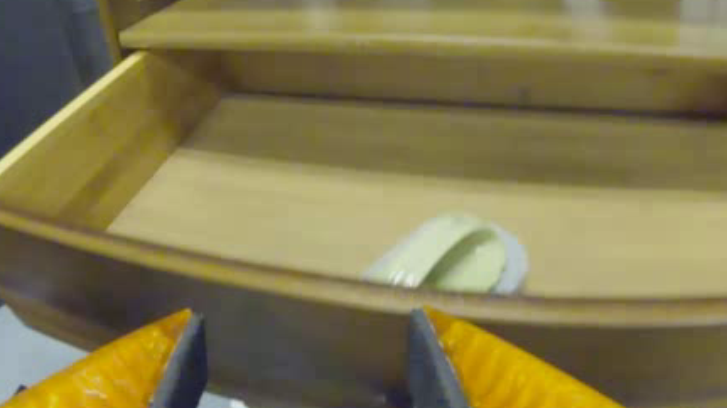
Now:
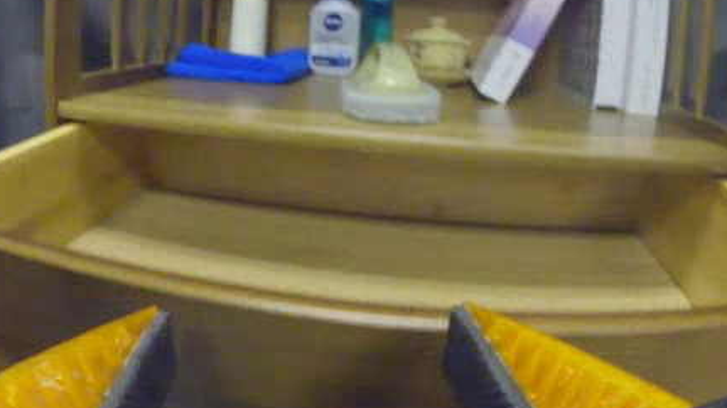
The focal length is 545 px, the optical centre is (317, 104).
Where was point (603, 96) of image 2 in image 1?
out of view
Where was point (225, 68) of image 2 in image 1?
out of view
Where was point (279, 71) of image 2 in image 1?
out of view
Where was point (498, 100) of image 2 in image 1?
out of view
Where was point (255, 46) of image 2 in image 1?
out of view
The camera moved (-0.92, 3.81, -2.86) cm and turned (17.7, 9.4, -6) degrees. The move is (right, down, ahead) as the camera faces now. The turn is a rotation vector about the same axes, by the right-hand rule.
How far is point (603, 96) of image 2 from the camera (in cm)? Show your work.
Same point in image 1: out of view, so can't triangulate
Depth ≈ 49.1 cm
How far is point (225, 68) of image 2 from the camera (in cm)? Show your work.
Same point in image 1: out of view, so can't triangulate
Depth ≈ 57.9 cm
